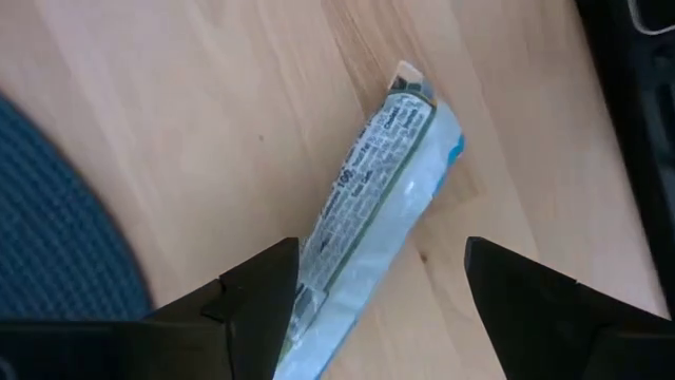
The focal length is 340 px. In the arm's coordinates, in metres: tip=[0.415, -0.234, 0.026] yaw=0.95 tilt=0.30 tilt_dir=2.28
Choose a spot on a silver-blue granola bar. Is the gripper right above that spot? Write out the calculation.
Silver-blue granola bar: pixel (375, 201)
Going straight down, the gripper lands at: (368, 247)
Gap right in the image ≈ 0.003 m
Gap up in the image ≈ 0.017 m
Image right, in the arm's axes = (cos(yaw), sin(yaw)) = (cos(0.95), sin(0.95)) = (0.582, 0.813)
Image up, in the arm's axes = (-sin(yaw), cos(yaw)) = (-0.813, 0.582)
Move = gap right × image right + gap up × image up = 0.003 × (0.582, 0.813) + 0.017 × (-0.813, 0.582) = (-0.012, 0.012) m
Target = tip + move = (0.415, -0.234) + (-0.012, 0.012) = (0.403, -0.222) m
Length of the move = √((-0.012)² + 0.012²) = 0.017 m
Lined up (within 0.02 m)? 0.017 < 0.02, so yes
